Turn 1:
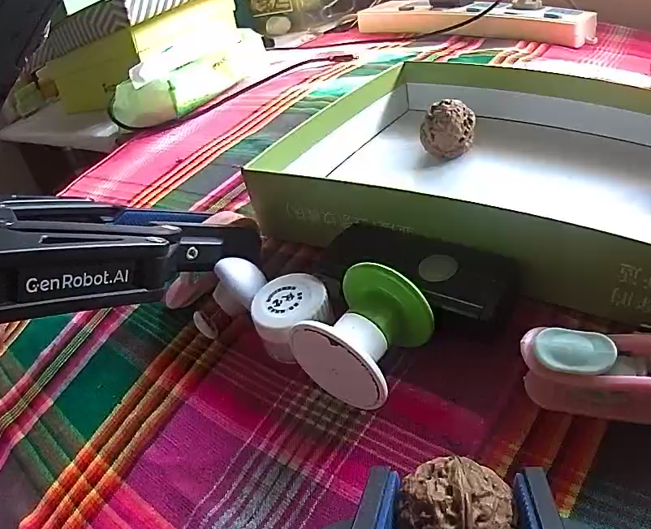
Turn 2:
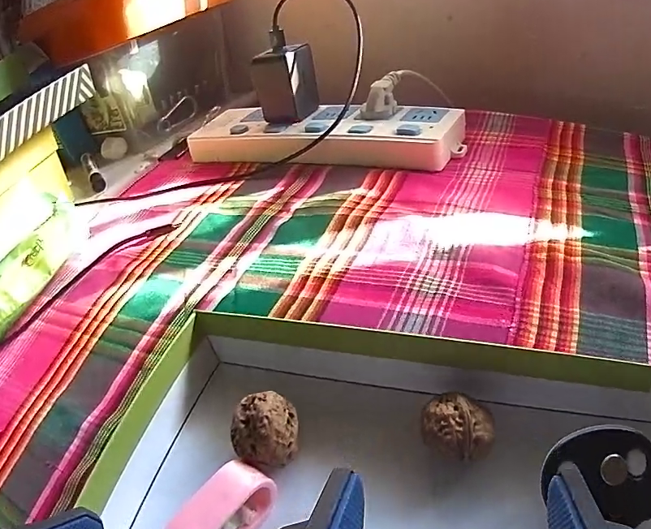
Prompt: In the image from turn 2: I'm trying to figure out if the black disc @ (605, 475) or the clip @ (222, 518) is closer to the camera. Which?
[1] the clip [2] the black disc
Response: 2

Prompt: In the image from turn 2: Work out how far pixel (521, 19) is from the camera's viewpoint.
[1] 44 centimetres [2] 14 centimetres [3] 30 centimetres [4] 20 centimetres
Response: 1

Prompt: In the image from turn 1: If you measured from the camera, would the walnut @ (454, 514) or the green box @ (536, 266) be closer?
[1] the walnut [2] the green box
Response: 1

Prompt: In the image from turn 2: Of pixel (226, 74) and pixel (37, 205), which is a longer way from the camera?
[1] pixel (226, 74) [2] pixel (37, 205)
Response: 1

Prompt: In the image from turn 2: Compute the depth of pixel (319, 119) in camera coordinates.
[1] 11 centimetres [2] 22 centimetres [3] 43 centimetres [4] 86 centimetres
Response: 3

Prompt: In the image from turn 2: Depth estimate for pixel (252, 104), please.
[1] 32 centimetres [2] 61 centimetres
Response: 2

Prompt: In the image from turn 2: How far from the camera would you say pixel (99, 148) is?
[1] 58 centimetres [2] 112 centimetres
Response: 1

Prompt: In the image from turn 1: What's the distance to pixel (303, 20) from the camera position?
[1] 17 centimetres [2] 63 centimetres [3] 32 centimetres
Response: 2

